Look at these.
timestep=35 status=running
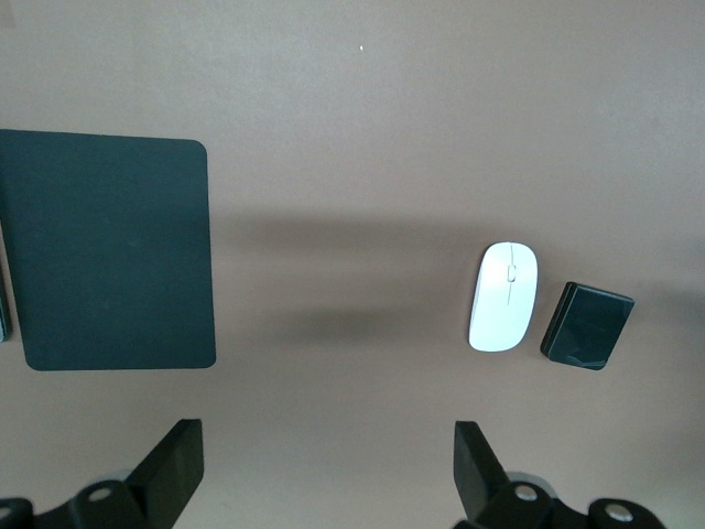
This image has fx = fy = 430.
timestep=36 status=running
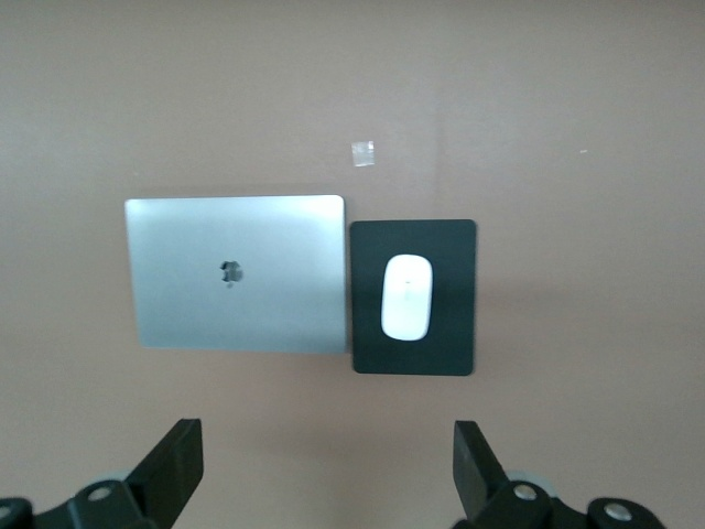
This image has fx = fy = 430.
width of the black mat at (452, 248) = 160 mm
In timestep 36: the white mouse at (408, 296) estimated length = 112 mm
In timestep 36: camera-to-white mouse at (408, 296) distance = 555 mm
